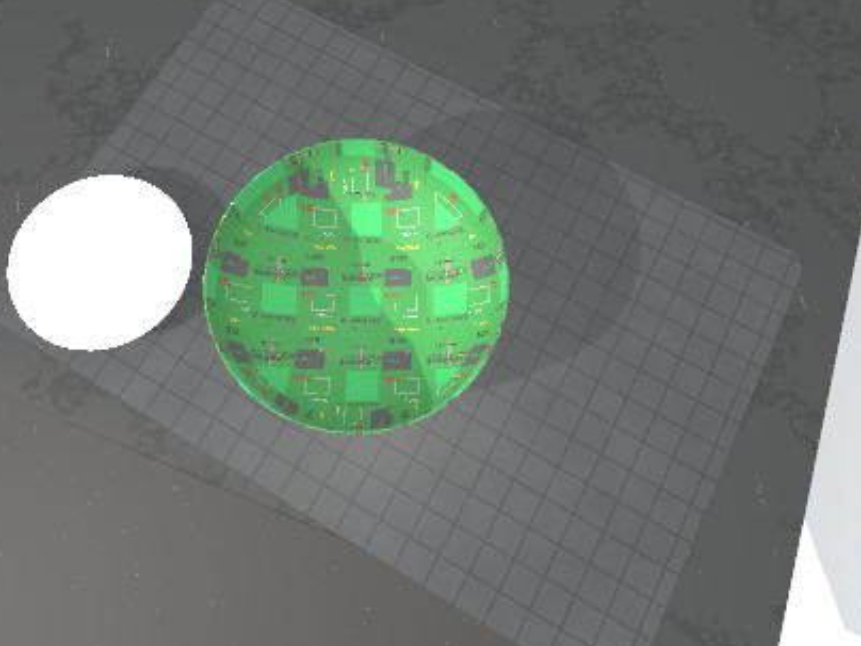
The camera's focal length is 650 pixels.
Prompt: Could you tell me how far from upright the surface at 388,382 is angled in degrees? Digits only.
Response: 58

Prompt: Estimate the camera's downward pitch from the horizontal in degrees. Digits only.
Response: 78

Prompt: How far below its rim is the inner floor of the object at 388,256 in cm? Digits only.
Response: 7.4

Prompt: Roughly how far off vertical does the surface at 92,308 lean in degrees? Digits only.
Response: 89

